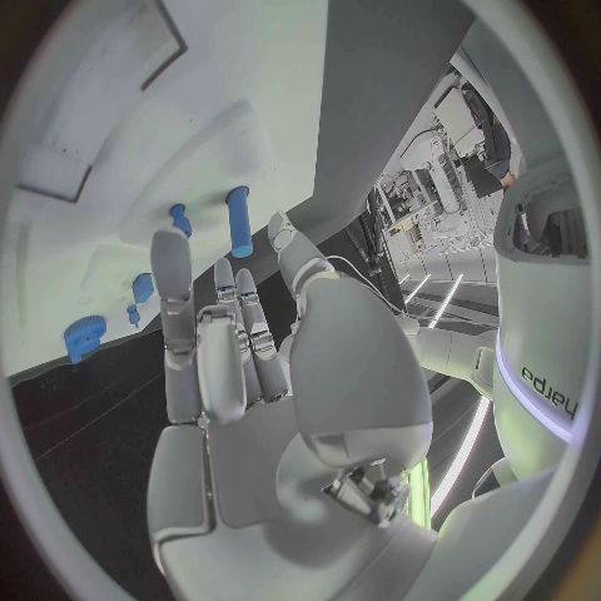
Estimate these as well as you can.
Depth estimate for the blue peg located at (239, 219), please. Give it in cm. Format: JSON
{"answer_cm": 11.8}
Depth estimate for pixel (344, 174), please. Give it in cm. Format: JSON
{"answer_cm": 21.3}
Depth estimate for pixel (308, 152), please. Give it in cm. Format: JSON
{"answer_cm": 13.3}
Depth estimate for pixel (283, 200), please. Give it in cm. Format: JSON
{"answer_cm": 19.1}
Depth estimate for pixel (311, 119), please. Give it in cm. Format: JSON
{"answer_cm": 9.8}
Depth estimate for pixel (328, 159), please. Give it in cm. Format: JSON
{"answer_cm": 16.0}
